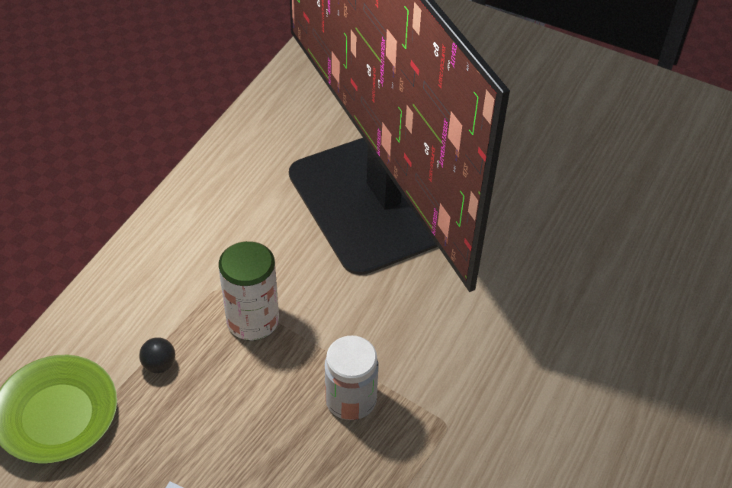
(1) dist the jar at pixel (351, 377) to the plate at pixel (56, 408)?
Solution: 0.4 m
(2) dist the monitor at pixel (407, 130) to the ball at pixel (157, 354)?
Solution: 0.4 m
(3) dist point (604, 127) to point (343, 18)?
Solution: 0.5 m
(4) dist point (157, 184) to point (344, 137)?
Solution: 1.1 m
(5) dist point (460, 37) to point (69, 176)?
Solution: 1.7 m
